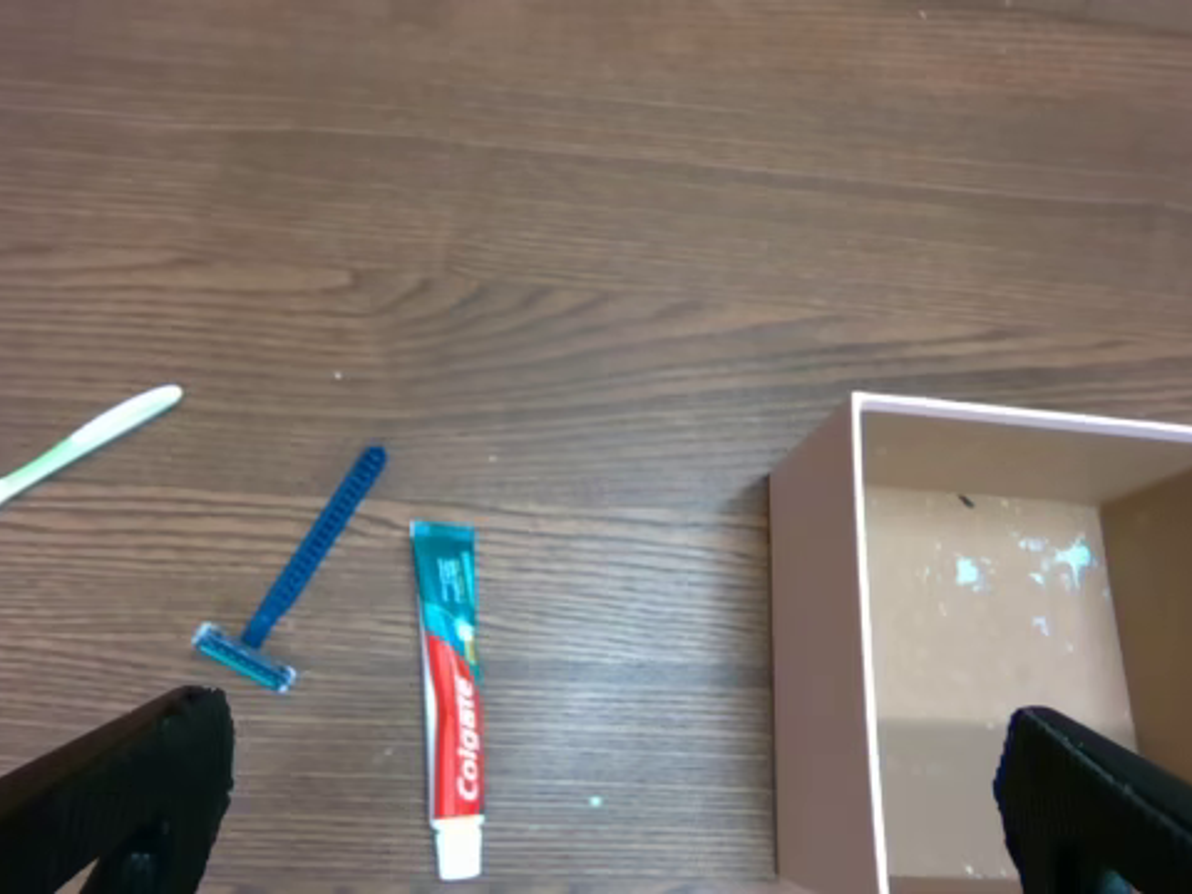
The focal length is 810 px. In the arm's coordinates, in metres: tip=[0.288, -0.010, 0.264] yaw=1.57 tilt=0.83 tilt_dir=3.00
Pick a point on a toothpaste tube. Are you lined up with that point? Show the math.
Toothpaste tube: at (445, 542)
Where the gripper would land if lowered straight down: (512, 751)
Gap right in the image ≈ -0.034 m
Gap up in the image ≈ 0.088 m
Image right, in the arm's axes = (cos(yaw), sin(yaw)) = (cos(1.57), sin(1.57)) = (0.001, 1.000)
Image up, in the arm's axes = (-sin(yaw), cos(yaw)) = (-1.000, 0.001)
Move = gap right × image right + gap up × image up = -0.034 × (0.001, 1.000) + 0.088 × (-1.000, 0.001) = (-0.088, -0.034) m
Goal = tip + move = (0.288, -0.010) + (-0.088, -0.034) = (0.200, -0.044) m
Length of the move = √((-0.088)² + (-0.034)²) = 0.094 m
Lined up (within 0.02 m)? 0.094 ≥ 0.02, so no
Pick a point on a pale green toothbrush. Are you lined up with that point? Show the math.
Pale green toothbrush: at (147, 406)
Where the gripper would land if lowered straight down: (512, 751)
Gap right in the image ≈ -0.176 m
Gap up in the image ≈ 0.149 m
Image right, in the arm's axes = (cos(yaw), sin(yaw)) = (cos(1.57), sin(1.57)) = (0.001, 1.000)
Image up, in the arm's axes = (-sin(yaw), cos(yaw)) = (-1.000, 0.001)
Move = gap right × image right + gap up × image up = -0.176 × (0.001, 1.000) + 0.149 × (-1.000, 0.001) = (-0.149, -0.176) m
Goal = tip + move = (0.288, -0.010) + (-0.149, -0.176) = (0.139, -0.186) m
Length of the move = √((-0.149)² + (-0.176)²) = 0.231 m
Lined up (within 0.02 m)? 0.231 ≥ 0.02, so no
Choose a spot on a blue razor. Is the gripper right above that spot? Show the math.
Blue razor: at (229, 649)
Where the gripper would land if lowered straight down: (512, 751)
Gap right in the image ≈ -0.121 m
Gap up in the image ≈ 0.039 m
Image right, in the arm's axes = (cos(yaw), sin(yaw)) = (cos(1.57), sin(1.57)) = (0.001, 1.000)
Image up, in the arm's axes = (-sin(yaw), cos(yaw)) = (-1.000, 0.001)
Move = gap right × image right + gap up × image up = -0.121 × (0.001, 1.000) + 0.039 × (-1.000, 0.001) = (-0.039, -0.121) m
Goal = tip + move = (0.288, -0.010) + (-0.039, -0.121) = (0.249, -0.131) m
Length of the move = √((-0.039)² + (-0.121)²) = 0.127 m
Lined up (within 0.02 m)? 0.127 ≥ 0.02, so no
